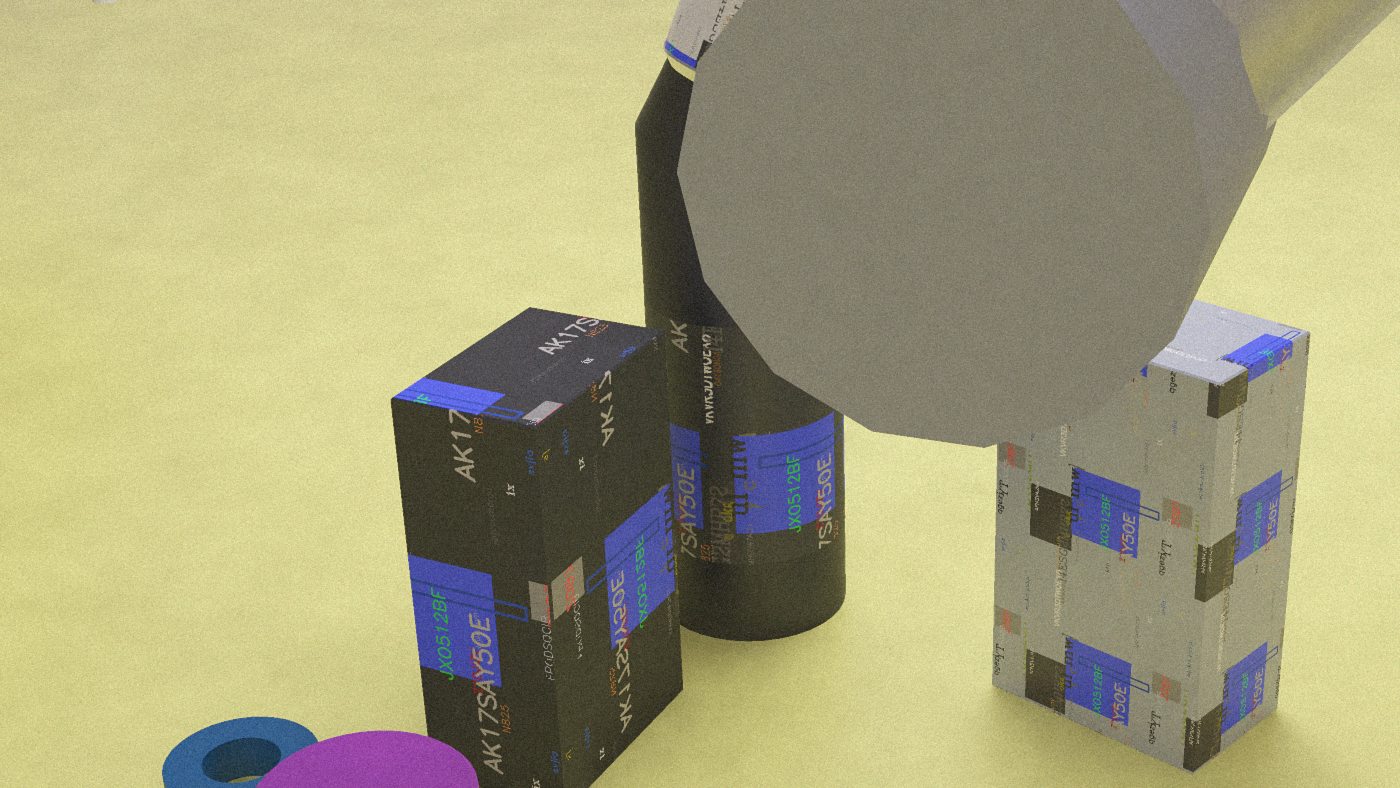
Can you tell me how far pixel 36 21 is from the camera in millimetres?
2052

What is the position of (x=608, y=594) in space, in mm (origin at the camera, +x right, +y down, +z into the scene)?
(-37, 81, 850)

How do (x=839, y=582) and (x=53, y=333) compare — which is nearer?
(x=839, y=582)

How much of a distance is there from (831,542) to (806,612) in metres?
0.034

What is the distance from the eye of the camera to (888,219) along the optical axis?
1.339 ft

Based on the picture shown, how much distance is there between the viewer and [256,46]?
6.351 feet

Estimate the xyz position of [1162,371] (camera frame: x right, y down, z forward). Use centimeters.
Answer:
(17.5, -0.9, 79.9)

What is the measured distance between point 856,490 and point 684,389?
0.201 metres

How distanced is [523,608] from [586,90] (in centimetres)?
100.9

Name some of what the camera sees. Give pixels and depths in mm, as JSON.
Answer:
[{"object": "box", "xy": [542, 546], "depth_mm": 798}]

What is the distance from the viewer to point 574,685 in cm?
83.7

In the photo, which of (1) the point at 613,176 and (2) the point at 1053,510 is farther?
(1) the point at 613,176

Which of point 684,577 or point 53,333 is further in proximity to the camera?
point 53,333

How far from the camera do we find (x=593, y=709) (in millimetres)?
855

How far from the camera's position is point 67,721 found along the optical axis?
0.925 m

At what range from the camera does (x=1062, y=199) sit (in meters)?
0.393

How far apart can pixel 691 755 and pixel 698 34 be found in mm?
331

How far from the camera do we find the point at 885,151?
40.3 cm
